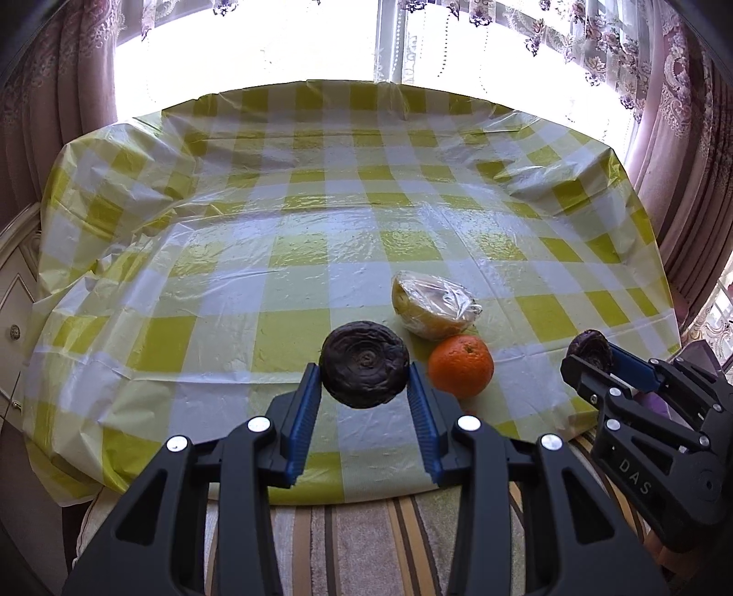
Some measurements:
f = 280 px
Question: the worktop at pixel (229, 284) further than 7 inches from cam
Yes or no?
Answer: yes

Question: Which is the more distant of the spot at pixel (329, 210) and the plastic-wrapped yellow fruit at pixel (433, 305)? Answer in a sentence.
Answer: The spot at pixel (329, 210) is deeper.

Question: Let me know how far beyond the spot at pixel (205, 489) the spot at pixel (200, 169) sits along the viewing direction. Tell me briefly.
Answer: 13.7 inches, approximately.

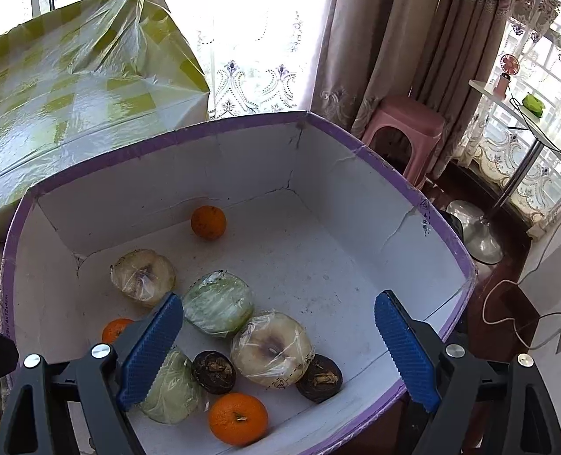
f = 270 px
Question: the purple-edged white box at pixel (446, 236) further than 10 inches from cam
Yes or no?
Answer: no

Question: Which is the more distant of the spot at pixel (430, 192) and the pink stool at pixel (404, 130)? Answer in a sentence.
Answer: The spot at pixel (430, 192) is deeper.

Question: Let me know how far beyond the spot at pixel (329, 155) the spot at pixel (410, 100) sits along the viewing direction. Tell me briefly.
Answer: 29.4 inches, approximately.

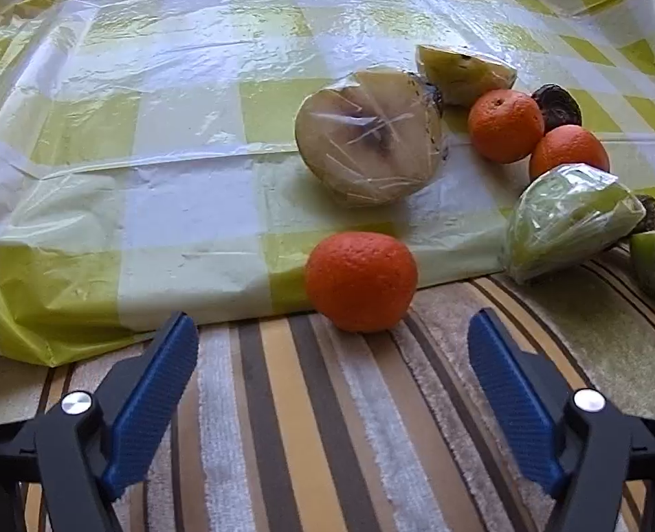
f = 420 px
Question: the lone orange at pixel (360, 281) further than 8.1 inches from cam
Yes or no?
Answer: no

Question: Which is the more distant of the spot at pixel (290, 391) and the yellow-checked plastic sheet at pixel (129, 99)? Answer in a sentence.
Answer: The yellow-checked plastic sheet at pixel (129, 99) is deeper.

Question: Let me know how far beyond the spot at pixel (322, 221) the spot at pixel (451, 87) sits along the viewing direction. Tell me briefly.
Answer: 1.5 inches, approximately.

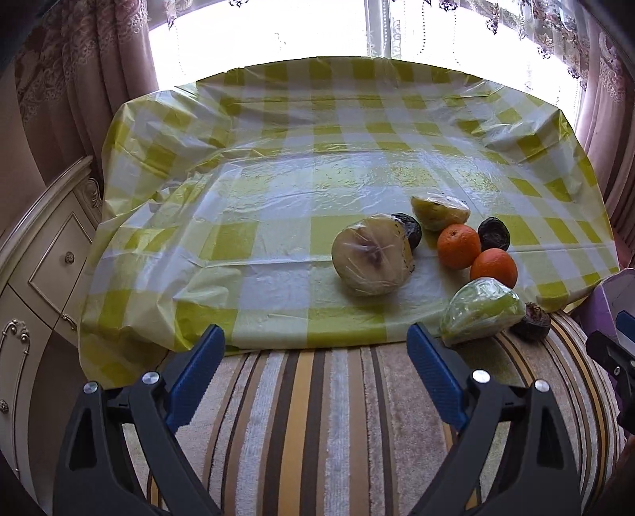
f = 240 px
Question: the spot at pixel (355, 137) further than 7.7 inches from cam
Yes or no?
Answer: yes

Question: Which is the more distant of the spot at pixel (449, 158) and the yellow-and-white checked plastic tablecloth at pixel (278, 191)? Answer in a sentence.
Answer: The spot at pixel (449, 158) is deeper.

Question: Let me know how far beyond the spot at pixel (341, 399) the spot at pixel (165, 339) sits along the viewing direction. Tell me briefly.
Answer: 1.4 inches, approximately.

